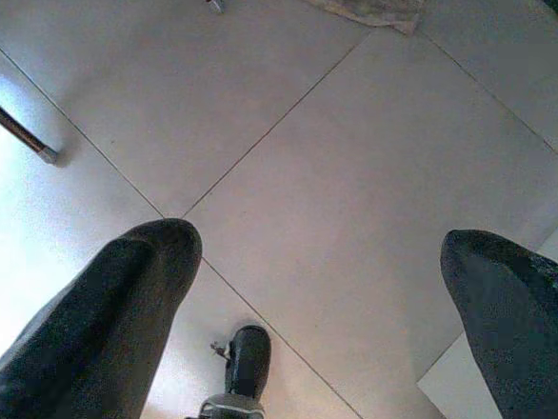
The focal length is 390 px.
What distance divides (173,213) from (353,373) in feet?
1.314

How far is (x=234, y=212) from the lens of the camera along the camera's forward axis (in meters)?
0.656

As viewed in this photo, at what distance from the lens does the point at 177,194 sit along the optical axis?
66.0cm

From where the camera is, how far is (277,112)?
26.55 inches

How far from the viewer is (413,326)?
0.629 meters

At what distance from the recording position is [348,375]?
2.051ft

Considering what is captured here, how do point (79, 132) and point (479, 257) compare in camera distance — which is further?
point (79, 132)

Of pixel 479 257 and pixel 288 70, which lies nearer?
pixel 479 257

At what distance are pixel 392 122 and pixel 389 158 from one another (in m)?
0.066

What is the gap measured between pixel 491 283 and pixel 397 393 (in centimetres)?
62.9

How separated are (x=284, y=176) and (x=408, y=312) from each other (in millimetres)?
308

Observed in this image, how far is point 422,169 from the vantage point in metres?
0.664

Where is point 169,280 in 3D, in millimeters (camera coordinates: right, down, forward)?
(-24, 15, 82)

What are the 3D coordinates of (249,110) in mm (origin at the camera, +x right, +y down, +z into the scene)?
(-53, -174, 674)

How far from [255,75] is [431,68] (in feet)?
1.054

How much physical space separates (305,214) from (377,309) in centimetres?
19.8

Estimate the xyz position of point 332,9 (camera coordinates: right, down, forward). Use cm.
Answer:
(9.9, -36.8, 69.7)

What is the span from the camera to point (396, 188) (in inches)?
25.93

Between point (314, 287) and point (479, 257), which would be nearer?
point (479, 257)

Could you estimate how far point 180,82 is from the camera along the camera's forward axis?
0.677 m

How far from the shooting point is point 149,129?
67.0cm
